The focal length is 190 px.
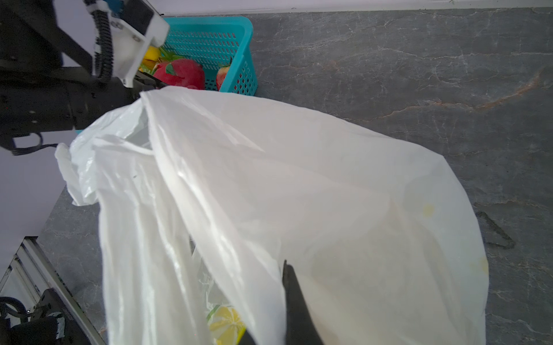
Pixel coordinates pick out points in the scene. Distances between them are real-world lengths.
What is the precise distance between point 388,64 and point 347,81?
2.58 inches

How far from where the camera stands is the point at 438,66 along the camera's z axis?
28.5 cm

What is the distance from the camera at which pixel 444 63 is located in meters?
0.283

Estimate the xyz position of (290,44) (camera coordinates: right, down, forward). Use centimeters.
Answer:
(2.1, -23.3, 39.6)

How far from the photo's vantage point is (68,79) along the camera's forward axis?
18.8cm

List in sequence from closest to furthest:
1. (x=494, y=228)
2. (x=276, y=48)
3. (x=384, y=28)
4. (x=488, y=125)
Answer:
(x=494, y=228)
(x=488, y=125)
(x=384, y=28)
(x=276, y=48)

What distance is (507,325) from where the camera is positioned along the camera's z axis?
0.645 ft

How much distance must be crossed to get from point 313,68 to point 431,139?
0.219m

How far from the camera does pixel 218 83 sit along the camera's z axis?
0.376 metres

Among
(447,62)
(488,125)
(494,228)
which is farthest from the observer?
(447,62)

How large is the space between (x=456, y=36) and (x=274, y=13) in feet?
1.128

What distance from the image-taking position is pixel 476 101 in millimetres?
257

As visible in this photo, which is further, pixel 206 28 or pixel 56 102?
pixel 206 28

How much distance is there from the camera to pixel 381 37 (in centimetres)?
32.9

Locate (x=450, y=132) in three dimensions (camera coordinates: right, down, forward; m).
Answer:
(0.227, -0.041, 0.257)

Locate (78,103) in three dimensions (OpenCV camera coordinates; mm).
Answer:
(-200, -58, 193)

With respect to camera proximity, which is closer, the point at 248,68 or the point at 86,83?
the point at 86,83

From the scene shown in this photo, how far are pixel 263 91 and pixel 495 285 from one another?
410 millimetres

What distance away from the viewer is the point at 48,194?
538 millimetres

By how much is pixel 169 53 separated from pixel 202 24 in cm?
13.5

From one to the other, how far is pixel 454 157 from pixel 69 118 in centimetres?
43.6

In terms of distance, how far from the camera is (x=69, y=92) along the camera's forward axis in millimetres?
188

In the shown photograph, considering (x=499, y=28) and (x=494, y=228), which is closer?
(x=494, y=228)
